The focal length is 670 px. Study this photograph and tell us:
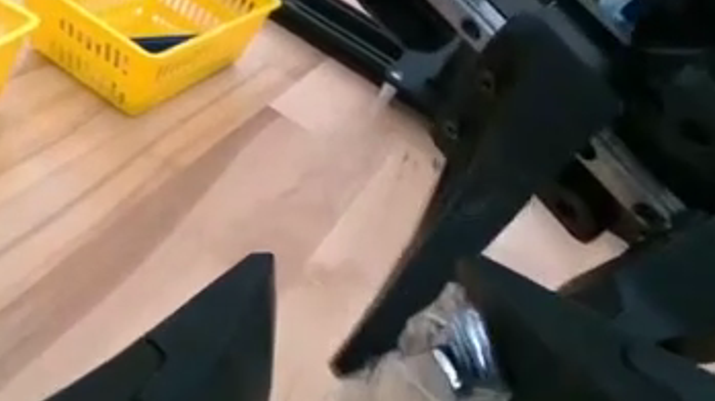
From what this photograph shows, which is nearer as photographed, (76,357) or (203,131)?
(76,357)

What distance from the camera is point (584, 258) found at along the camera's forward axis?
512 millimetres

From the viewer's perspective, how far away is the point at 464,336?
3.67 inches

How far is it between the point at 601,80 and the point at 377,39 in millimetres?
485

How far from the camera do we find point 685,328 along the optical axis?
0.137 metres

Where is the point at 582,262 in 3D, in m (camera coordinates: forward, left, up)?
(0.506, -0.165, -0.046)

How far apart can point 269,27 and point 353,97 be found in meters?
0.101

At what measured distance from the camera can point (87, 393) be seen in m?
0.063

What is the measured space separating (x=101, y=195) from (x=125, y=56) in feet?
0.275

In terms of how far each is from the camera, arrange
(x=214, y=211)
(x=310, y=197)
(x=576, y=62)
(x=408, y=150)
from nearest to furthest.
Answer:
1. (x=576, y=62)
2. (x=214, y=211)
3. (x=310, y=197)
4. (x=408, y=150)

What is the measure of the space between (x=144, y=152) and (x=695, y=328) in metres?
0.320

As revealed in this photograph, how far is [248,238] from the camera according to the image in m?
0.374

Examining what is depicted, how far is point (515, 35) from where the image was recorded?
14.0 cm

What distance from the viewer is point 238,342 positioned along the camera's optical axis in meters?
0.078

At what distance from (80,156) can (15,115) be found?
0.045 m

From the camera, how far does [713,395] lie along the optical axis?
0.064 m

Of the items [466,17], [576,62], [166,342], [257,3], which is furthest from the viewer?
[257,3]

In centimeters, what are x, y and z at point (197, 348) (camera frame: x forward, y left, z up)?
(7.3, 1.8, -1.6)

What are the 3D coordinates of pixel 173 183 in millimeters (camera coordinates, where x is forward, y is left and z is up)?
(379, 108, 10)

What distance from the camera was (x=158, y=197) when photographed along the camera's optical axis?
0.366 m

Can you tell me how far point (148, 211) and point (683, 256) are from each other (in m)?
0.281

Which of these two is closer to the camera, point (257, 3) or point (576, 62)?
point (576, 62)

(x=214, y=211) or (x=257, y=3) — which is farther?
(x=257, y=3)
